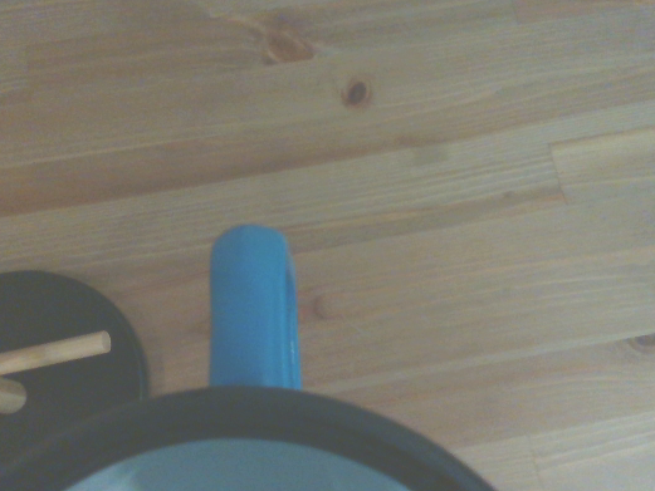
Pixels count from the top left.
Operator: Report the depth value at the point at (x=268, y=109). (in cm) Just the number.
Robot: 52.6
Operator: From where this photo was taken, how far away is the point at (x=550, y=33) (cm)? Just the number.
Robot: 54.9
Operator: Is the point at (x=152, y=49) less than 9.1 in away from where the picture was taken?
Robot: No.
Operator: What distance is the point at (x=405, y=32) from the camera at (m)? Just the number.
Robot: 0.546
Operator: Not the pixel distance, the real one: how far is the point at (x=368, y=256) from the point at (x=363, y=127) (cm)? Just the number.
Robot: 9.3
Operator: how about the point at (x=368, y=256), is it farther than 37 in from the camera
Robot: No.
